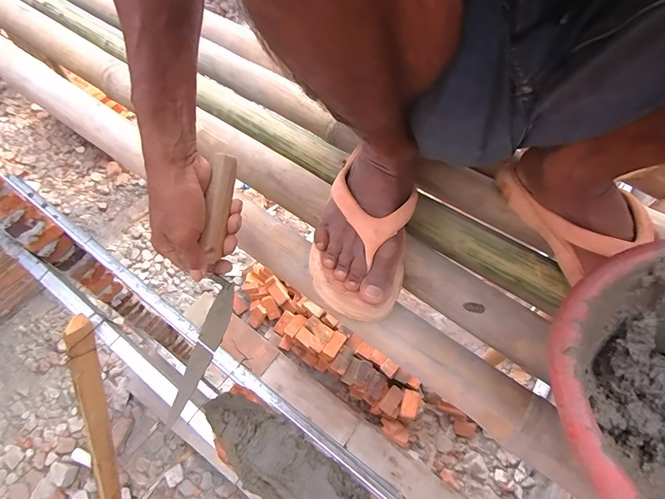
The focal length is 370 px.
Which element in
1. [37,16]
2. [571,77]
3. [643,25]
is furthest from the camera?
[37,16]

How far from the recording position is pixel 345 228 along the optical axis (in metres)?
0.426

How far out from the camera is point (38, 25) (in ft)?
2.227

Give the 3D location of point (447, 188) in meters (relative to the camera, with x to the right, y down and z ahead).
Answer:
(0.160, -0.084, 0.516)

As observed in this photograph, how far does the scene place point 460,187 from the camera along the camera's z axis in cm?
51.2

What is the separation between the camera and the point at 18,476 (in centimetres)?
205.4

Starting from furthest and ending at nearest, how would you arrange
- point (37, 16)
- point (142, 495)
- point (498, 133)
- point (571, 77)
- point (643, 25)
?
point (142, 495) → point (37, 16) → point (498, 133) → point (571, 77) → point (643, 25)

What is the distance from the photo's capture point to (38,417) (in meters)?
2.197

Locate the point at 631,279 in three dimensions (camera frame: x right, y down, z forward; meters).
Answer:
(0.241, 0.024, 0.299)

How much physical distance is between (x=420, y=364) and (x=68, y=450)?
2550 millimetres

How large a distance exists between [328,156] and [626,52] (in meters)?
0.350

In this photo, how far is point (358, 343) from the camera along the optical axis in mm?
2171

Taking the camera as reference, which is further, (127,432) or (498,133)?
(127,432)

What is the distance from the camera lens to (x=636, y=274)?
297mm

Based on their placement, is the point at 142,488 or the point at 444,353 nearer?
the point at 444,353

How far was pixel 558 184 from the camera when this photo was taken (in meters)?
0.400

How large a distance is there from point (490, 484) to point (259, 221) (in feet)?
7.597

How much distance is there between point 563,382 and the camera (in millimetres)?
253

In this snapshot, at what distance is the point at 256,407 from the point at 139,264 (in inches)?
97.48

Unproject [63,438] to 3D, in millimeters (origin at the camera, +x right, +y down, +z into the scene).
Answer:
(-1546, 1089, 2140)

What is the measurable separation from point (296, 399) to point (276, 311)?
567 millimetres

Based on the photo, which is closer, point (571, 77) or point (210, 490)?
point (571, 77)

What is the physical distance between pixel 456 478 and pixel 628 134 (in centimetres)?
232.0
